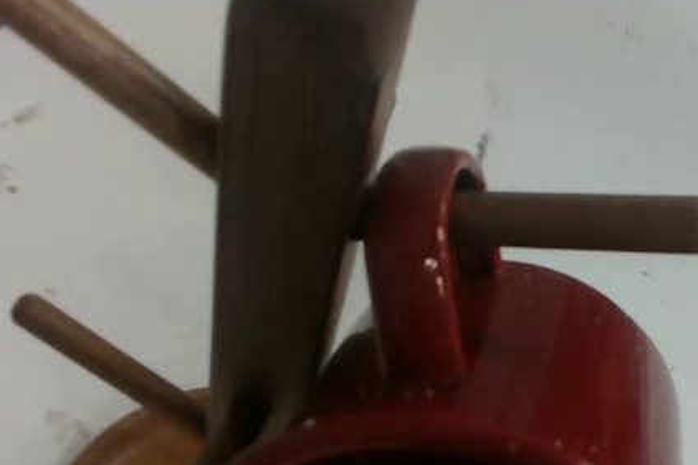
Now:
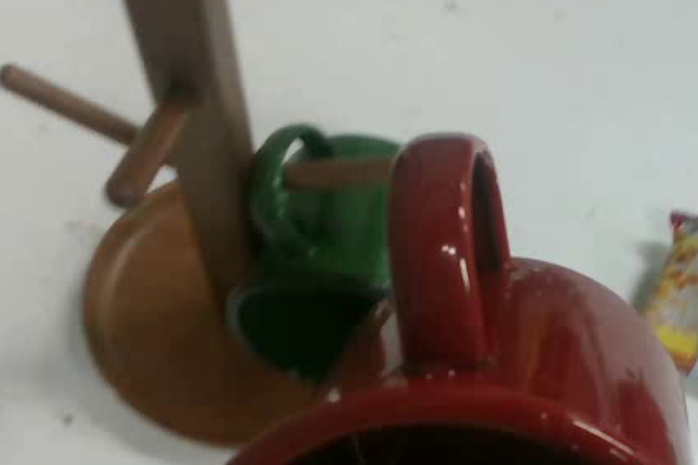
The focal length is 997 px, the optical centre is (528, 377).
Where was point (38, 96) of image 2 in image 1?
[61, 341]
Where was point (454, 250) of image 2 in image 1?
moved
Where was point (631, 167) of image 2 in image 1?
out of view
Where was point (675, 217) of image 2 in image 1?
out of view
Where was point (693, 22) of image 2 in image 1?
out of view
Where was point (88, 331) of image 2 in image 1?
out of view
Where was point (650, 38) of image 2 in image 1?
out of view
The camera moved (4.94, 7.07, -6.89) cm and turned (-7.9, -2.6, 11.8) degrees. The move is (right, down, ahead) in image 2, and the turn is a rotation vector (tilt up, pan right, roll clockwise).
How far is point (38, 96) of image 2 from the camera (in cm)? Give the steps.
Match in image 1: (61, 341)
Lens distortion: small
With the camera's turn undone = (61, 341) rotated by (7.9, 2.6, -11.8) degrees = (100, 296)
Parallax in y = 296 - 96 = 200 px
Pixels from centre = 296 - 377 = -81 px
Depth = (focal length × move down - pixels from centre × move ahead) / parallax = (997 × 7.07 - (-81) × (-6.89)) / 200 = (7048.79 - 558.09) / 200 = 6490.7 / 200 = 32.5 cm
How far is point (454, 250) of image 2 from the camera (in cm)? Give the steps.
Match in image 1: it moved, so can't triangulate
Estimated depth ≈ 12.7 cm
